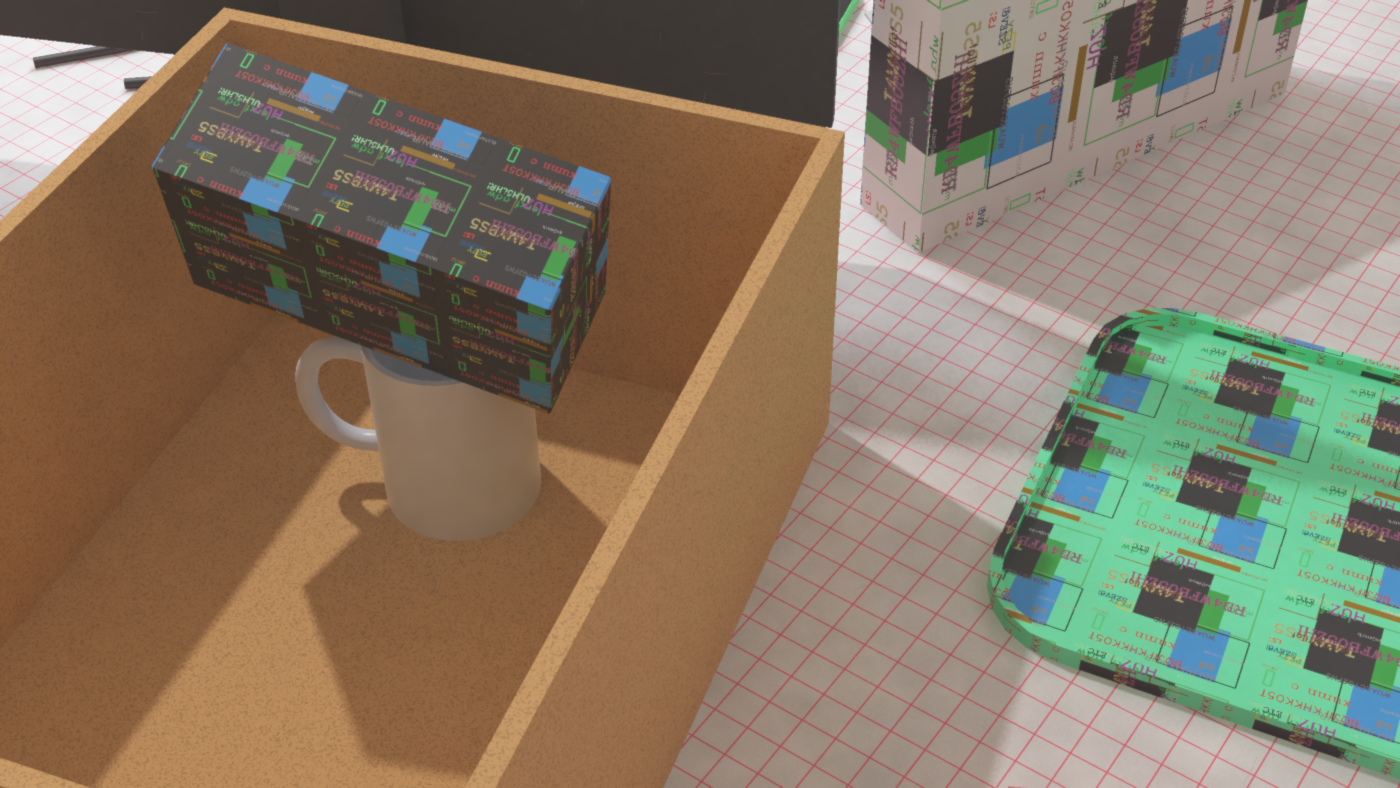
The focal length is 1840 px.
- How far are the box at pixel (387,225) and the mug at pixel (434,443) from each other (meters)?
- Looks like 0.128 m.
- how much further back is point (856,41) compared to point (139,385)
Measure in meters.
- Point (856,41) sits 0.300 m further back.
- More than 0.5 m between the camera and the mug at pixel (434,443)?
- Yes
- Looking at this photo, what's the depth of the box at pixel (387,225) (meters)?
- 0.695 m.
